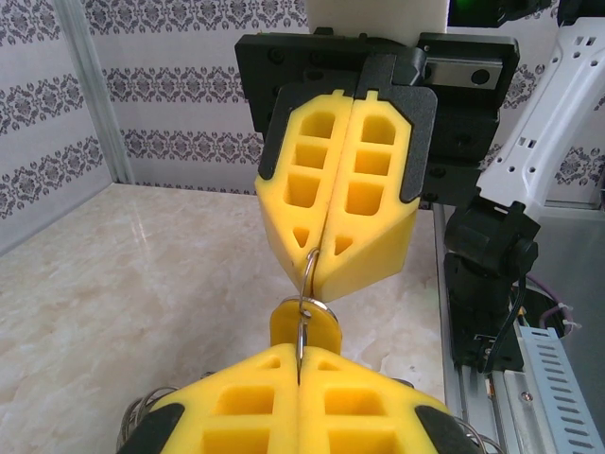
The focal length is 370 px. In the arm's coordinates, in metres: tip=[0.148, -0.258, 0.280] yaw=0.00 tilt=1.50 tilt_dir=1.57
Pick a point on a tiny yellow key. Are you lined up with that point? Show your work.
Tiny yellow key: at (323, 333)
Going straight down, the gripper lands: below the picture
Error right in the picture: about 0.007 m
Error up in the picture: about 0.011 m
Picture right, in the arm's axes = (cos(yaw), sin(yaw)) = (cos(0.00), sin(0.00)) = (1.000, 0.000)
Picture up, in the arm's axes = (-sin(yaw), cos(yaw)) = (0.000, 1.000)
Move = error right * picture right + error up * picture up = 0.007 * (1.000, 0.000) + 0.011 * (0.000, 1.000) = (0.007, 0.011) m
Target = tip + move = (0.148, -0.258) + (0.007, 0.011) = (0.155, -0.247) m
Length of the move = sqrt(0.007^2 + 0.011^2) = 0.013 m
Lined up (within 0.02 m)? 0.013 < 0.02, so yes
